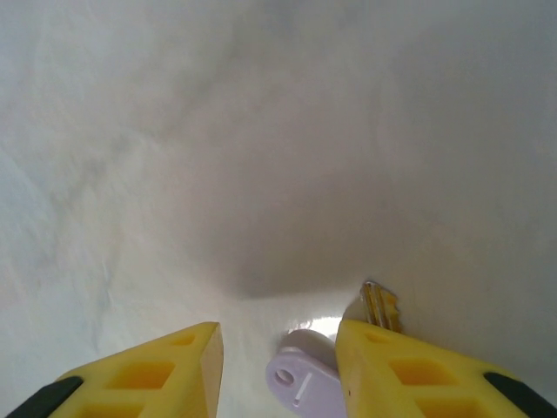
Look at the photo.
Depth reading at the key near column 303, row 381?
0.098 meters

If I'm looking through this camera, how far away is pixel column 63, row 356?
0.174 meters

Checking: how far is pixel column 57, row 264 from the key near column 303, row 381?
0.116 meters

